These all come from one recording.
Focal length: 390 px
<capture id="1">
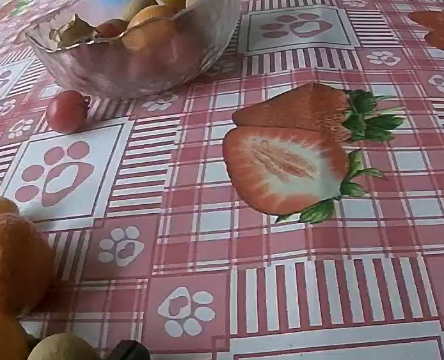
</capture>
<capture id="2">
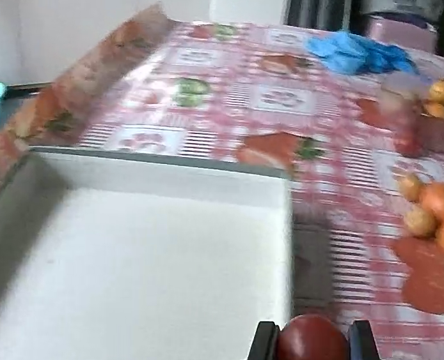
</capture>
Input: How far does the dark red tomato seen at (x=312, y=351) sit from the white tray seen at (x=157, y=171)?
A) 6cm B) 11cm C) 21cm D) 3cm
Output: C
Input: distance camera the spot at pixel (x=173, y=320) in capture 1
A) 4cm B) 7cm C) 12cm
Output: C
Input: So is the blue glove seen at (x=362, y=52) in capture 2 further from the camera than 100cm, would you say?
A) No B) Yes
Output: A
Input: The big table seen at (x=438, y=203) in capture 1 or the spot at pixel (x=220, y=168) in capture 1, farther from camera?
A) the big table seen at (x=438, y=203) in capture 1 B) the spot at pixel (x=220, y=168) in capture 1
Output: B
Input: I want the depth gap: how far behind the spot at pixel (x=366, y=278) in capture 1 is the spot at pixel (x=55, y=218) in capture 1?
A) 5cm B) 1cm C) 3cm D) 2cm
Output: A
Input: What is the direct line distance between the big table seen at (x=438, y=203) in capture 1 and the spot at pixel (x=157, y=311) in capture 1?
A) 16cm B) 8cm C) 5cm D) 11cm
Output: D
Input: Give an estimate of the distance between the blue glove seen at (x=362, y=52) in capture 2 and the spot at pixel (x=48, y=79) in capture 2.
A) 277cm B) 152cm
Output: B
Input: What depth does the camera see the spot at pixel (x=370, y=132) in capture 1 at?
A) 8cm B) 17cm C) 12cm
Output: B
